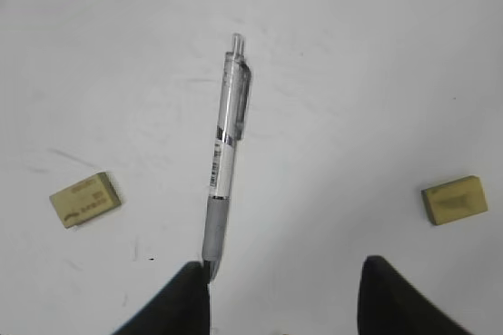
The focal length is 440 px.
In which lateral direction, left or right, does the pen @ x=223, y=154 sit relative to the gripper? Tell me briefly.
Confirmed: left.
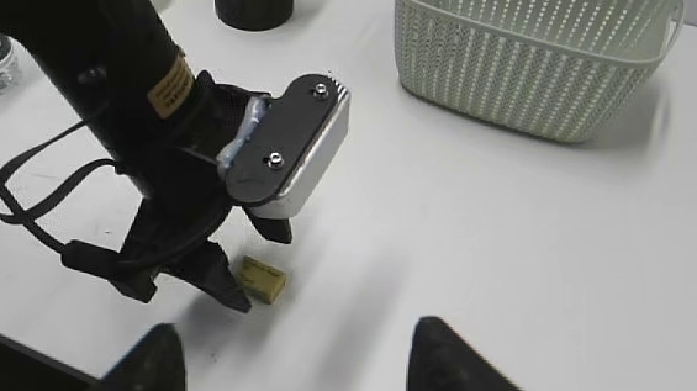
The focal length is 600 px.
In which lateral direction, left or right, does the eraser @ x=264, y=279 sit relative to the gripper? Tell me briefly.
Confirmed: left.
